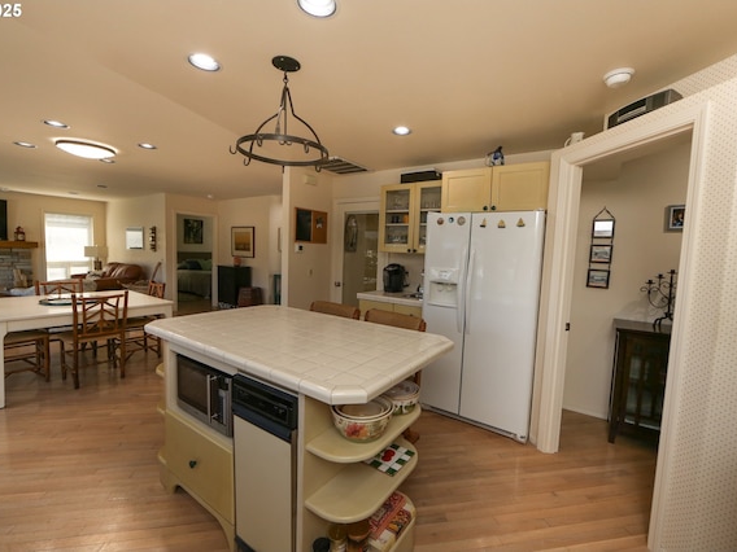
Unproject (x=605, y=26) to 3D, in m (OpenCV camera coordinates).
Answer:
(1.00, -1.05, 1.36)

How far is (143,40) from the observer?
1741mm

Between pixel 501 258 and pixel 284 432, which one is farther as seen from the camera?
pixel 501 258

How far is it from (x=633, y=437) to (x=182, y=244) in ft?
28.5

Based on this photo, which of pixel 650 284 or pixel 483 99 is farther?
pixel 650 284

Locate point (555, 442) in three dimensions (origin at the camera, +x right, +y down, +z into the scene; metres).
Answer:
(1.36, 1.20, 2.35)

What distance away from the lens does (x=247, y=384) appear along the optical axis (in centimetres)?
135

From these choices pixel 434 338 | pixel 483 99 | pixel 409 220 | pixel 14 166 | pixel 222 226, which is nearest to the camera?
pixel 434 338

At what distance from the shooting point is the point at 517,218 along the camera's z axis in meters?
2.42

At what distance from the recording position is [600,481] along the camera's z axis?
6.76ft

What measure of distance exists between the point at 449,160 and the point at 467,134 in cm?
72

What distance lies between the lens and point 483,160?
128 inches

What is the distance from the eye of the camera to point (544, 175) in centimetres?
239

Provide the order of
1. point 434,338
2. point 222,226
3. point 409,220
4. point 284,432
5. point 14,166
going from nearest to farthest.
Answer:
point 284,432
point 434,338
point 409,220
point 14,166
point 222,226

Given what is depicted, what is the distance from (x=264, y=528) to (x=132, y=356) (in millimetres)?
3716

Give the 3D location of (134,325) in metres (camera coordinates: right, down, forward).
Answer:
(-2.52, 0.54, 3.65)

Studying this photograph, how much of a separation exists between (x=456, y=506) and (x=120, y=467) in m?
2.06

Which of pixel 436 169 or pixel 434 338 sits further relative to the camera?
pixel 436 169

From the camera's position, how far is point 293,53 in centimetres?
172

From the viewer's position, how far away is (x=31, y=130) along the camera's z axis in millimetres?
3181

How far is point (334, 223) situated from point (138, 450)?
3009 millimetres

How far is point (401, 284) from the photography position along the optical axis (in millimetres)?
3676

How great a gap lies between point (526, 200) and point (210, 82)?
232 centimetres
